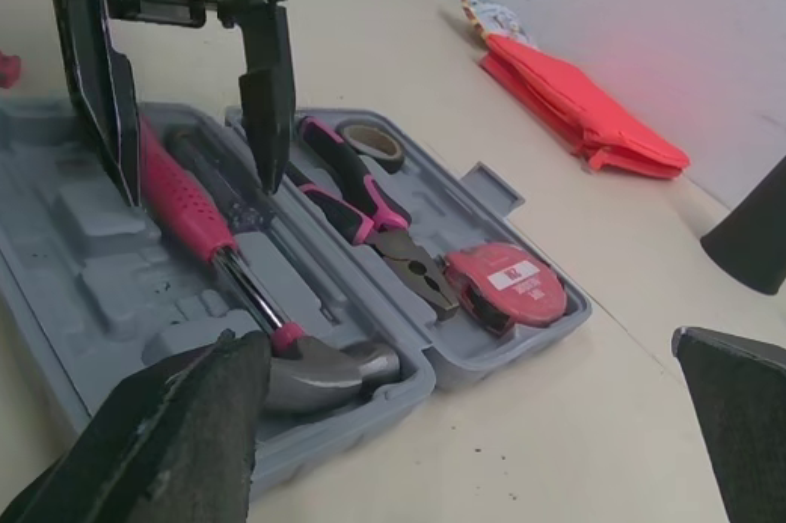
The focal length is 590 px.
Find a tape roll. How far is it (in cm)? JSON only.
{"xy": [376, 142], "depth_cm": 37.2}
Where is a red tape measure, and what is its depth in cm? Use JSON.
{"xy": [503, 284], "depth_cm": 29.1}
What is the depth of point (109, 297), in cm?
19.5
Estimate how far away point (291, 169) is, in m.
0.296
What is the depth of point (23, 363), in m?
0.175
